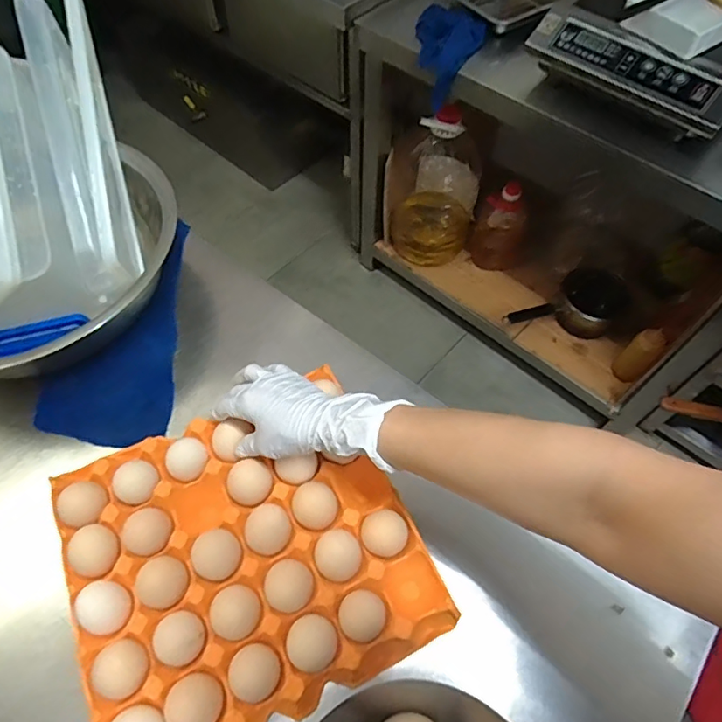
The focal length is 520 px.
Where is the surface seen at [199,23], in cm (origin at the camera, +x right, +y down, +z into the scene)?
(-47.5, -99.5, 153.6)

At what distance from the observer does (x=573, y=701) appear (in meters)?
0.45

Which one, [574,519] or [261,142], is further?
[261,142]

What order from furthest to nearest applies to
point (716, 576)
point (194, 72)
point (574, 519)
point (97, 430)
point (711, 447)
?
point (194, 72)
point (711, 447)
point (97, 430)
point (574, 519)
point (716, 576)

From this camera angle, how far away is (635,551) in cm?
27.7

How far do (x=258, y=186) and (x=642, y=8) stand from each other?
4.127 ft

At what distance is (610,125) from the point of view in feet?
3.03

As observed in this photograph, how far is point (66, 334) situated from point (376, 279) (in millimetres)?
1173

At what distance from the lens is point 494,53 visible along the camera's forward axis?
104.0 centimetres

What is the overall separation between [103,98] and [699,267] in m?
1.39

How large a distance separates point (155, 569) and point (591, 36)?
0.99 meters

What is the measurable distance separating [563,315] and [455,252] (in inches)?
13.72

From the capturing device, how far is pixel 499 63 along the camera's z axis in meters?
1.04

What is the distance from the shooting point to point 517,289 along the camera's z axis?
1.48 meters

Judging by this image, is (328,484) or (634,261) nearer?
(328,484)

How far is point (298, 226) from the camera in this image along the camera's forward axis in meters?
1.64

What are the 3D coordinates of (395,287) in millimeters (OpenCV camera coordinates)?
(109, -233, 1647)

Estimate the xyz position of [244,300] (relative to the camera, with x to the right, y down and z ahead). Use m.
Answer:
(-0.147, -0.076, 0.656)

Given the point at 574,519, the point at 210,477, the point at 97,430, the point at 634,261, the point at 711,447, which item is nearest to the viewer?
the point at 574,519

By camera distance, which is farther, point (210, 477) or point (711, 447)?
point (711, 447)

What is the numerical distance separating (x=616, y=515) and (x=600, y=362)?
3.936 feet

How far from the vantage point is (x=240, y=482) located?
49.7cm

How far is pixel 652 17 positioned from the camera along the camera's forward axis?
2.609 feet
